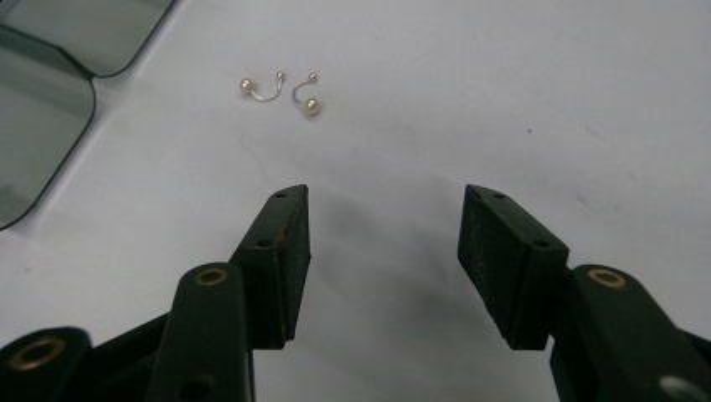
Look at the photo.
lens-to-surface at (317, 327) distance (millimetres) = 111
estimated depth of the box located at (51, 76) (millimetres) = 133
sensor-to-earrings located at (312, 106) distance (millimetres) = 128
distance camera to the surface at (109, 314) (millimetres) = 112
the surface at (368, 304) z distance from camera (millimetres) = 113
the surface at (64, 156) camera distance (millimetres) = 124
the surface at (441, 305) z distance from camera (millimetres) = 113
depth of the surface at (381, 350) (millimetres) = 110
